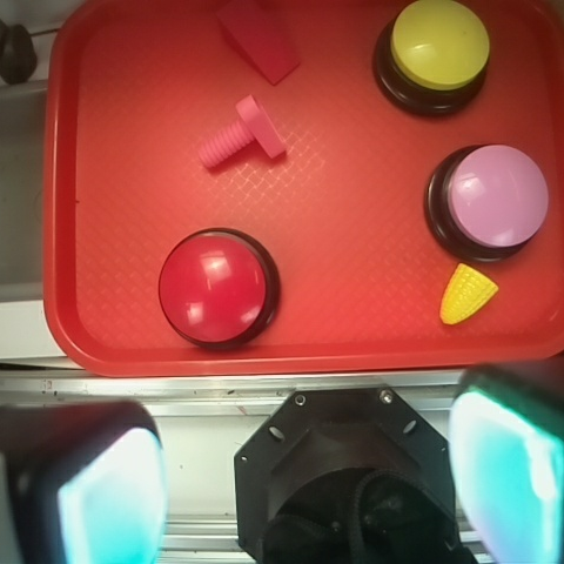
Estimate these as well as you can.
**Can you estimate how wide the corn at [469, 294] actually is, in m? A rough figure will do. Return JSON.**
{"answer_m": 0.03}

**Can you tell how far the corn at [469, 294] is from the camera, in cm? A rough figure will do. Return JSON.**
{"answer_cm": 27}

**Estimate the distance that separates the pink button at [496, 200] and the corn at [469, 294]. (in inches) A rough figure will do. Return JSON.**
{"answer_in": 3}

